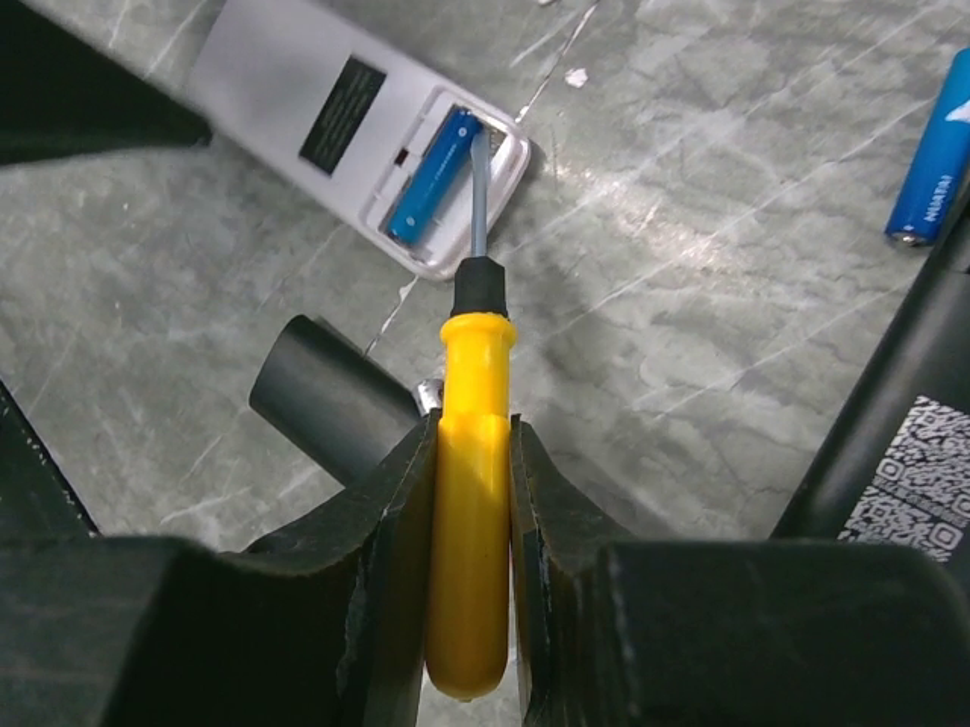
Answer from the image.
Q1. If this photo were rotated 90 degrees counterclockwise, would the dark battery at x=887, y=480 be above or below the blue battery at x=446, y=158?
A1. above

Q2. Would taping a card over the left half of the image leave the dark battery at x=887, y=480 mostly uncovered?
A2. yes

